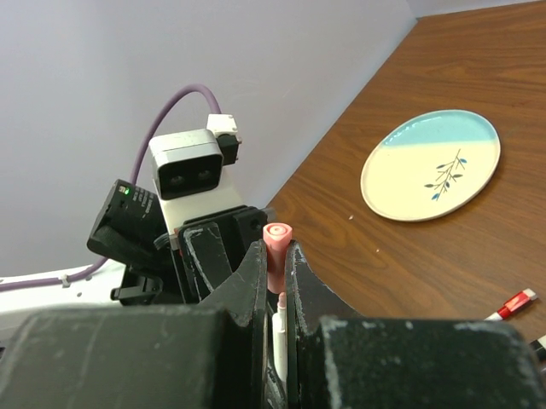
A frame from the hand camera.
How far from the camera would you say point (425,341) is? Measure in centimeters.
3.2

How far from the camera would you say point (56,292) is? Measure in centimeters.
33.4

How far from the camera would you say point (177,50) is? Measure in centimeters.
58.9

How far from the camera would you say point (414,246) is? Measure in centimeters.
46.4

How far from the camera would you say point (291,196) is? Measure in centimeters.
71.0

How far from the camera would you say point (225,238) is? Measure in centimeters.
23.1

